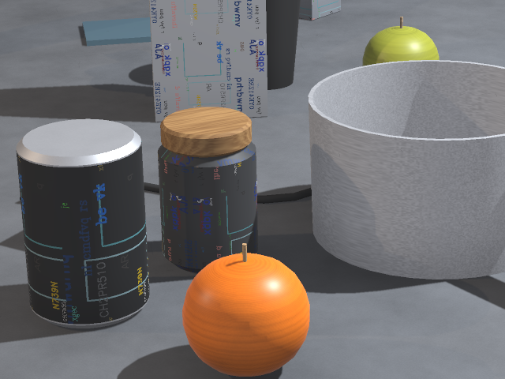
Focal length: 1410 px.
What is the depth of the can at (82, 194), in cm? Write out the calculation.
Real span: about 12.7 cm
Edge pixels: (76, 119), (93, 327)
Apparent span = sqrt((93 - 76)^2 + (327 - 119)^2) = 209 px
Distance = focal length * real span / apparent span = 1410 * 12.7 / 209 = 85.7 cm
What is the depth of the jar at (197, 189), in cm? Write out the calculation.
Real span: about 6.2 cm
Edge pixels: (159, 190), (256, 188)
Apparent span = sqrt((256 - 159)^2 + (190 - 188)^2) = 97 px
Distance = focal length * real span / apparent span = 1410 * 6.2 / 97 = 90.1 cm
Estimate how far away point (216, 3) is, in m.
1.159
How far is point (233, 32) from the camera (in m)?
1.170
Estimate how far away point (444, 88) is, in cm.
102.1
